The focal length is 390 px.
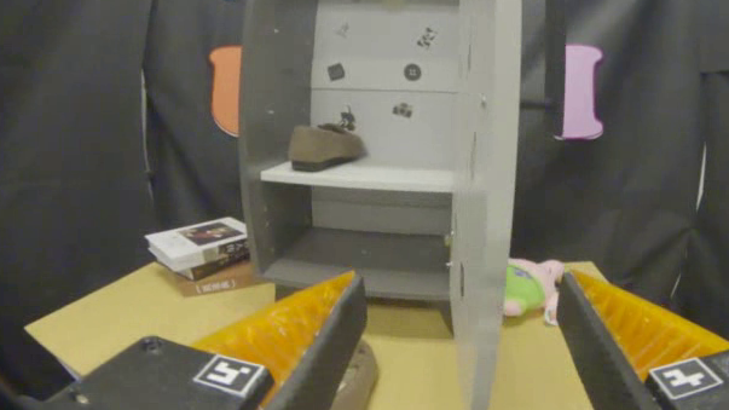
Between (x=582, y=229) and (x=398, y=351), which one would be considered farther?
(x=582, y=229)

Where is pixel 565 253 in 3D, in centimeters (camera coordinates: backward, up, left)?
(-99.2, -18.0, -54.8)

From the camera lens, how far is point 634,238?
91.5cm

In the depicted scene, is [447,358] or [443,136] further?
[443,136]

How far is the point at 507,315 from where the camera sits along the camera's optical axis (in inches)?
26.73

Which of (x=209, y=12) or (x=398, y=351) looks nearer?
(x=398, y=351)

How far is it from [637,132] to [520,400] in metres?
0.827

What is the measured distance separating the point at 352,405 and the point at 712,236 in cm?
102.7

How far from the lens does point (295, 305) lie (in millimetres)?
132

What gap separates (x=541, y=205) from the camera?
0.968 m

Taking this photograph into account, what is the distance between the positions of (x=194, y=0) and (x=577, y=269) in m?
1.450

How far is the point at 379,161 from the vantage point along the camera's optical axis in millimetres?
844

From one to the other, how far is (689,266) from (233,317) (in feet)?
3.992

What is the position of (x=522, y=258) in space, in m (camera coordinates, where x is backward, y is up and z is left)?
(-1.032, -0.187, -0.433)

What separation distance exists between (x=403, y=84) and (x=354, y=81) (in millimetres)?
109

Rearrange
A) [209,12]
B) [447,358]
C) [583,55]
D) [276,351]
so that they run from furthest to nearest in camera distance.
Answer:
1. [209,12]
2. [583,55]
3. [447,358]
4. [276,351]

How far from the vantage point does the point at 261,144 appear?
2.234ft

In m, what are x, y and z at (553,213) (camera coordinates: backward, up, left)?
(-0.966, -0.042, -0.500)

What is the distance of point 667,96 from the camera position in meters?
0.754

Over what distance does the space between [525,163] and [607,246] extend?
0.376 m

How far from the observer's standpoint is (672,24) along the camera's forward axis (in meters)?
0.682

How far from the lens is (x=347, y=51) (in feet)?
2.638

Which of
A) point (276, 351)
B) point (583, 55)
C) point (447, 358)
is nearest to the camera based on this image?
point (276, 351)
